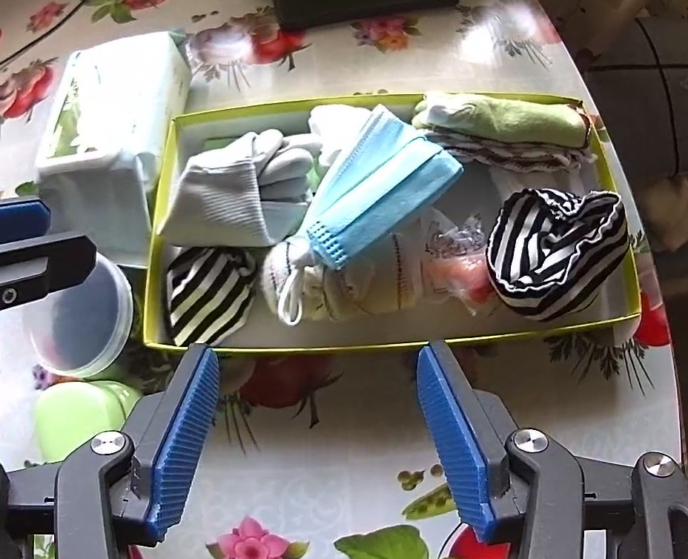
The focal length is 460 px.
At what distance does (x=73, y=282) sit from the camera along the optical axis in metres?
0.13

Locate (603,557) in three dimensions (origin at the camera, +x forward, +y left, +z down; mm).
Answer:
(214, -164, 178)

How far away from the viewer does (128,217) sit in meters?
0.25

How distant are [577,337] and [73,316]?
293 mm

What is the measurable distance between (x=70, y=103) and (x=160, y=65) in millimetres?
67

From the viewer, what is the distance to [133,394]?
233 millimetres

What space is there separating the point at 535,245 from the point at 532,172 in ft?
0.19

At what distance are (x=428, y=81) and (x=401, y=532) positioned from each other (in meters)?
0.31

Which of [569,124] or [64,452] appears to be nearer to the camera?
[64,452]

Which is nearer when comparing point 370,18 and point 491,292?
point 491,292

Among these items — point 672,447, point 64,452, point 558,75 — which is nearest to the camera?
point 64,452

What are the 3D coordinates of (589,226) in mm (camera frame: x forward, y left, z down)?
(223, -135, -26)

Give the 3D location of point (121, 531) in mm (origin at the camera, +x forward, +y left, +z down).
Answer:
(66, 39, 47)

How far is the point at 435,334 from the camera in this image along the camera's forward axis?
0.818 feet

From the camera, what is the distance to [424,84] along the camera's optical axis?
1.042ft

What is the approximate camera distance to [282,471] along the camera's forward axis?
0.24 metres

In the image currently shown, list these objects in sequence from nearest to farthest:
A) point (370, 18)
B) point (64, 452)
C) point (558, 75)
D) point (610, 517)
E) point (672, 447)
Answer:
point (610, 517)
point (64, 452)
point (672, 447)
point (558, 75)
point (370, 18)

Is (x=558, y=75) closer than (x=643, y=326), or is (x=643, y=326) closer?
(x=643, y=326)

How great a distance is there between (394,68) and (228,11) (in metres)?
0.17

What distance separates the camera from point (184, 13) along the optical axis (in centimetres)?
35.7

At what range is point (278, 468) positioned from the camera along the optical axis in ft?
0.80

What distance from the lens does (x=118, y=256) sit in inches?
10.06

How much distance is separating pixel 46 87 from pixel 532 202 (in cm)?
42.6
